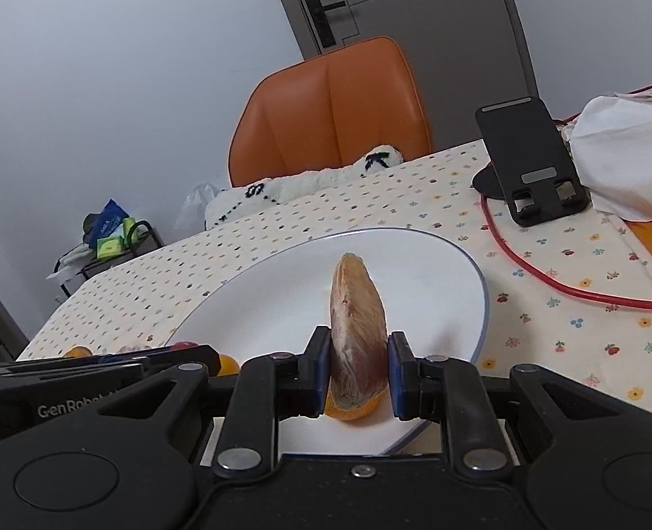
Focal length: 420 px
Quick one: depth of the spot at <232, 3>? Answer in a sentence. The z-distance from the camera to the spot at <232, 3> is 1.436 m.
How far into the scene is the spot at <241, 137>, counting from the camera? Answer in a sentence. Looking through the camera, the spot at <241, 137> is about 0.882 m away.
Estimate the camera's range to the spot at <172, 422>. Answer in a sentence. Along the camera's viewing axis, the spot at <172, 422> is 0.069 m out.
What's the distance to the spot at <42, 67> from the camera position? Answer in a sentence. The range from the camera to the spot at <42, 67> is 1.589 m.
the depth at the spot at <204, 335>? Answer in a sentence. The distance from the camera to the spot at <204, 335> is 0.285 m.
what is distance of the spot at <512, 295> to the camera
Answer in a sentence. The spot at <512, 295> sits 0.237 m from the camera.
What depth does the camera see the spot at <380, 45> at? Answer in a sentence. Seen from the camera, the spot at <380, 45> lies at a depth of 0.694 m.
